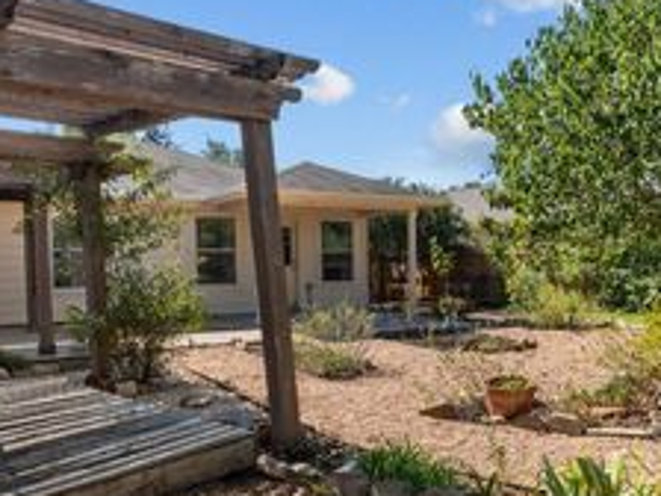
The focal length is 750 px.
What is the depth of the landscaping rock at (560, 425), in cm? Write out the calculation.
Endpoints: (540, 420), (586, 426)
Actual span ≈ 38.2 cm
Apparent span = √((586 - 540)² + (426 - 420)²) = 46 px
Distance from the camera = focal length · actual span / apparent span = 750 · 38.2 / 46 = 622.8 cm
